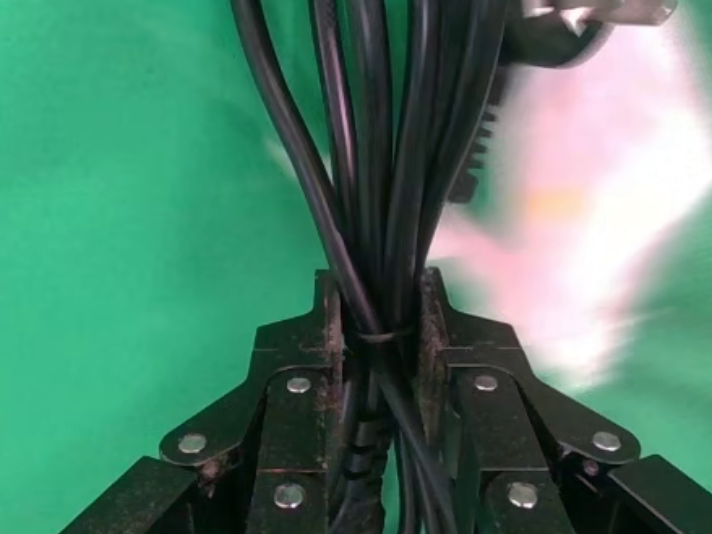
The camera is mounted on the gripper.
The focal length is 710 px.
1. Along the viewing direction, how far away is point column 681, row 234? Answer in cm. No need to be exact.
18 centimetres
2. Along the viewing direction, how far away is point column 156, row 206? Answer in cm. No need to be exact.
23 centimetres
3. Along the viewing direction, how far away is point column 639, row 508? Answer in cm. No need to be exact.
10 centimetres
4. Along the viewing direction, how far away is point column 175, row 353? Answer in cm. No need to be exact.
24 centimetres
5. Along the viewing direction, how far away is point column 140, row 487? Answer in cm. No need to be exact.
10 centimetres
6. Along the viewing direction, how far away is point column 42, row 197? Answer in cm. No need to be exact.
24 centimetres
